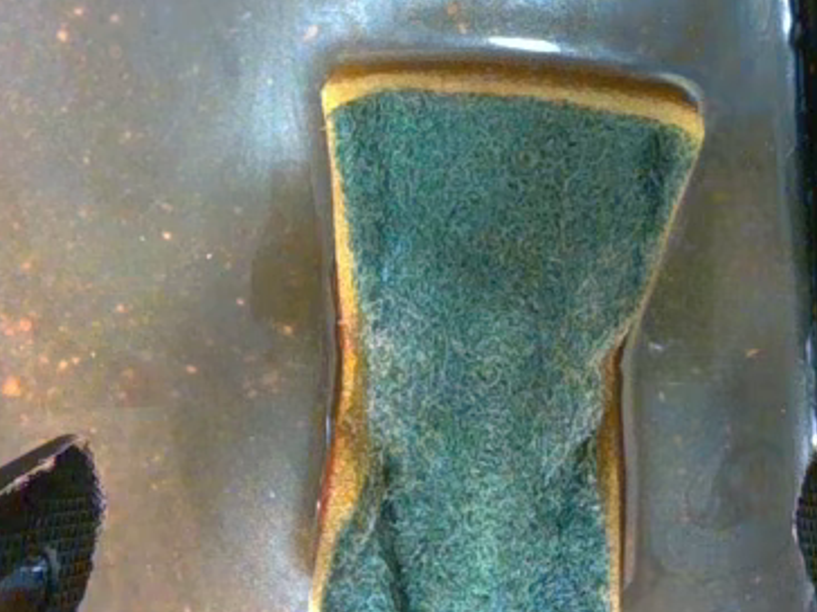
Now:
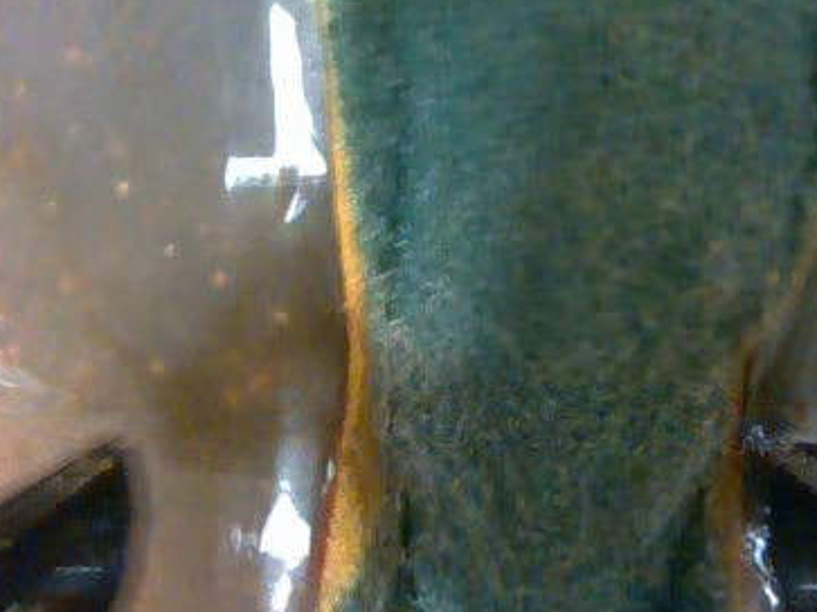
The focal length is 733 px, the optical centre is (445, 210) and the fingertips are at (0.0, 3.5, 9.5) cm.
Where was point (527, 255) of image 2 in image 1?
[466, 291]
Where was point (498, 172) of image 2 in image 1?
[446, 238]
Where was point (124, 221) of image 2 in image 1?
[165, 259]
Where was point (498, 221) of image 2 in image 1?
[447, 269]
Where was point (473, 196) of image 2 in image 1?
[430, 253]
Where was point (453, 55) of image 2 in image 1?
[417, 165]
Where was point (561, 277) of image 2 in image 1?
[488, 305]
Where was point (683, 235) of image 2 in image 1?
[563, 277]
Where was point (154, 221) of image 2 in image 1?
[189, 259]
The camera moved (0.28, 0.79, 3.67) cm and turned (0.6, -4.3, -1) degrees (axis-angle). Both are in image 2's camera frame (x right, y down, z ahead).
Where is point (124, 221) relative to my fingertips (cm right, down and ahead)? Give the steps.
Match in image 1: (165, 259)
Lens distortion: small
Corrected for the turn = (165, 259) rotated by (-0.6, 4.3, 1) degrees = (225, 261)
Parallax in x = 225 − 124 = 101 px
Pixels from centre = 225 − 445 = -220 px
Depth = (focal length × move right − pixels from centre × move ahead) ÷ parallax = (733 × 0.28 − (-220) × 3.67) ÷ 101 = (205.24 − (-807.4)) ÷ 101 = 1012.64 ÷ 101 = 10.0 cm
Right of the camera = (x − centre x) × depth ÷ focal length = (124 − 445) × 10.0 ÷ 733 = -4.4 cm
Down from the camera = (y − centre y) × depth ÷ focal length = (221 − 210) × 10.0 ÷ 733 = 0.2 cm
From the fingertips = (right, down, depth) − fingertips = (-4.4, 0.2, 10.0) − (0.0, 3.5, 9.5) = (-4.4, -3.3, 0.5) cm
Would closing now pinch that exact spot? no
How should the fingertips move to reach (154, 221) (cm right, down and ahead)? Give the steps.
Match in image 1: (189, 259)
Lens distortion: small
Corrected for the turn = (189, 259) rotated by (-0.6, 4.3, 1) degrees = (248, 262)
Parallax in x = 248 − 154 = 94 px
Pixels from centre = 248 − 445 = -197 px
Depth = (focal length × move right − pixels from centre × move ahead) ÷ parallax = (733 × 0.28 − (-197) × 3.67) ÷ 94 = (205.24 − (-722.99)) ÷ 94 = 928.23 ÷ 94 = 9.9 cm
Right of the camera = (x − centre x) × depth ÷ focal length = (154 − 445) × 9.9 ÷ 733 = -3.9 cm
Down from the camera = (y − centre y) × depth ÷ focal length = (221 − 210) × 9.9 ÷ 733 = 0.1 cm
From the fingertips = (right, down, depth) − fingertips = (-3.9, 0.1, 9.9) − (0.0, 3.5, 9.5) = (-3.9, -3.4, 0.4) cm
Would closing now pinch that exact spot? no
